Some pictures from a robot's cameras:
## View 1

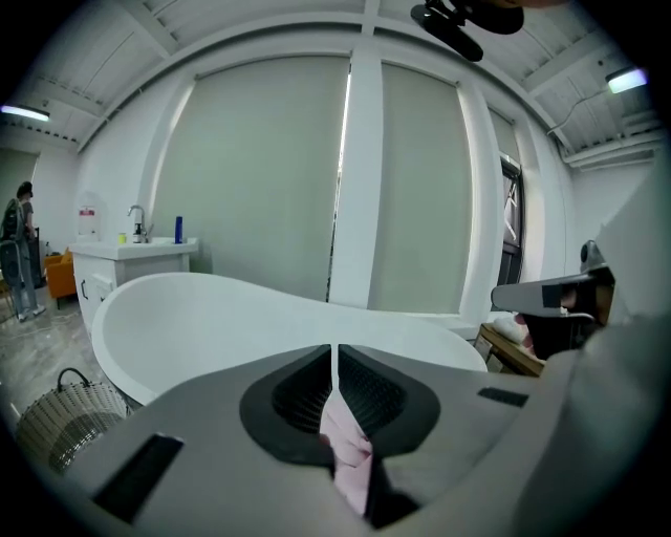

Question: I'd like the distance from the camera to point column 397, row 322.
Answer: 81.8 cm

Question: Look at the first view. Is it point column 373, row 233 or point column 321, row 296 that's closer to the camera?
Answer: Point column 373, row 233

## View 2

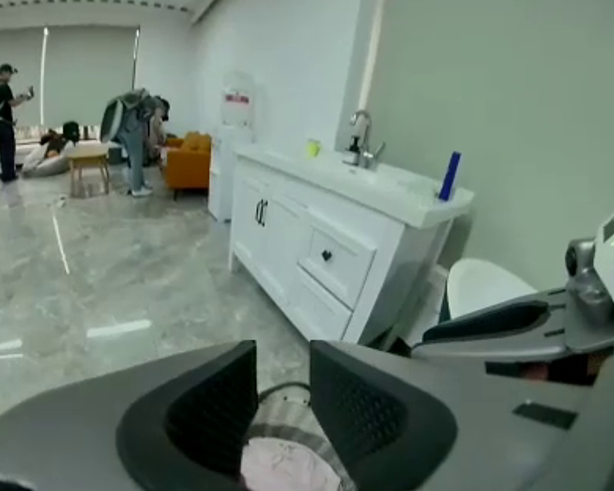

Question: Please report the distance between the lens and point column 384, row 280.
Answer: 63.5 cm

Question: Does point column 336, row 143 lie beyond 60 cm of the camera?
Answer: Yes

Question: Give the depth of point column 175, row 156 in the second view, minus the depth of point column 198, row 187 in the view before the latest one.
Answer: 129.5 cm

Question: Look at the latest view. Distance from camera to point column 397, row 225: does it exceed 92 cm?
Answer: No

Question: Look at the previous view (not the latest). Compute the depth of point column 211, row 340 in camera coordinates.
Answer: 58.3 cm

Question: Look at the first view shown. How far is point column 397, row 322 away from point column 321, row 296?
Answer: 47.1 cm

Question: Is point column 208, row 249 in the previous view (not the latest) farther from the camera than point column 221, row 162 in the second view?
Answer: No

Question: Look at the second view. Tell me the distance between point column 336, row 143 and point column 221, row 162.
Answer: 109.6 cm

